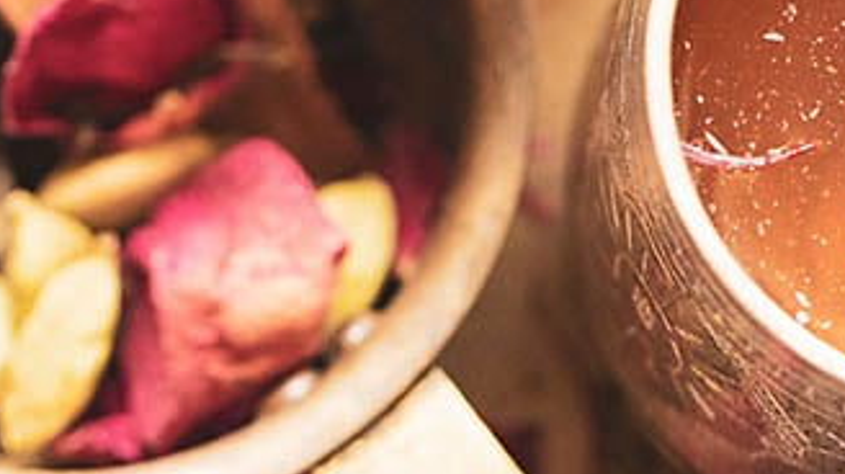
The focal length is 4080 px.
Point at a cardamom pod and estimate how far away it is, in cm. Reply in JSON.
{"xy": [60, 351], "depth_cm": 39.1}
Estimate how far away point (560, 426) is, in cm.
42.1
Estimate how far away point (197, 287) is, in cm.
38.8
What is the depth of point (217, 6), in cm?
40.7
